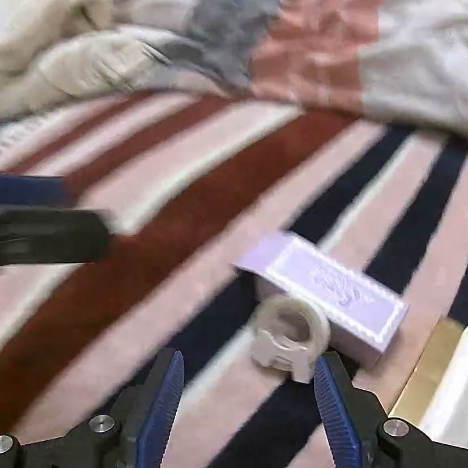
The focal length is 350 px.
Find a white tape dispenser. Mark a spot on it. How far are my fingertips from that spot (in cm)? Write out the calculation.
Where the fingertips would meet: at (246, 367), depth ≈ 12.9 cm
White tape dispenser: at (290, 335), depth ≈ 19.2 cm
Ahead = object depth − fingertip depth = 19.2 − 12.9 = 6.3 cm
Right of the fingertips ≈ 2.6 cm
Down from the fingertips ≈ 0.0 cm
Distance = √(ahead² + right² + down²) = √(6.3² + 2.6² + 0.0²) = 6.8 cm
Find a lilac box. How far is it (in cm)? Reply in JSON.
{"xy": [330, 296], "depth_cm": 18.9}
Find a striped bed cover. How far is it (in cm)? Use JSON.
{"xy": [154, 247], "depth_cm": 26.0}
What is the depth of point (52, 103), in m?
0.515
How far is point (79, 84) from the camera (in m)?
0.487
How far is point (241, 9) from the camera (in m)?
0.438
